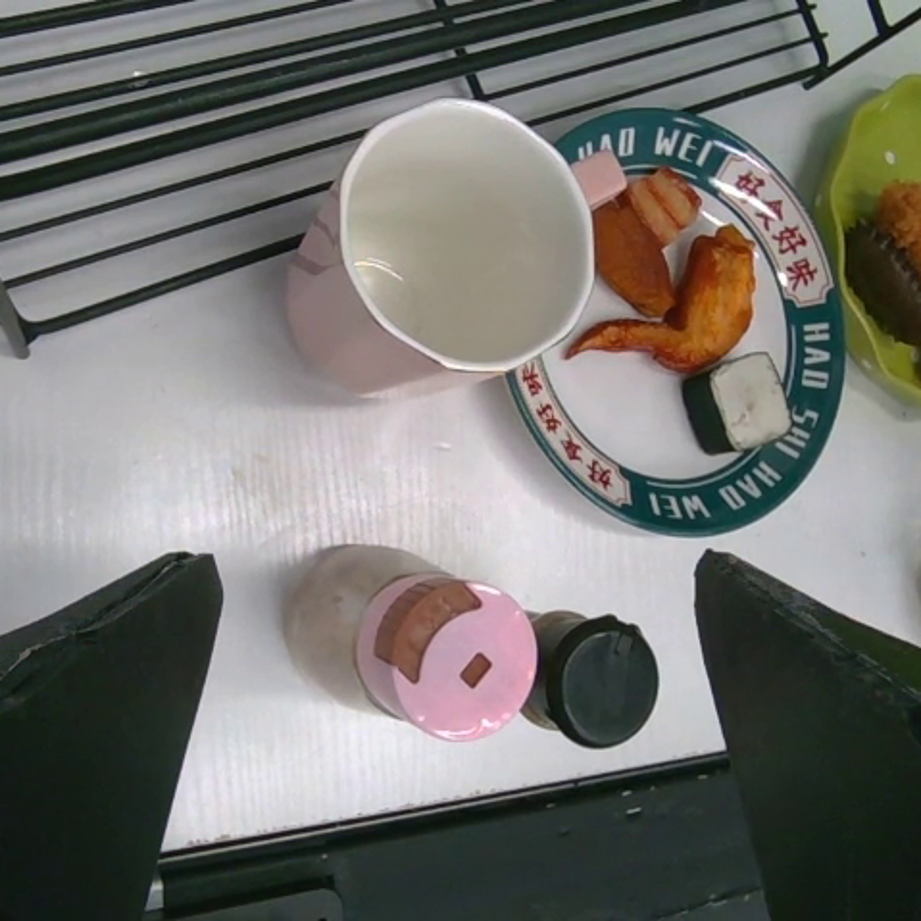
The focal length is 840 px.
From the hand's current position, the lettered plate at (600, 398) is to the right.
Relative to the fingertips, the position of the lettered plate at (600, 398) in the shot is higher.
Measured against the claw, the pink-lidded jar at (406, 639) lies left.
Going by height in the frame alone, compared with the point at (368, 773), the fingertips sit higher.
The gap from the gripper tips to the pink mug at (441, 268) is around 0.192m.
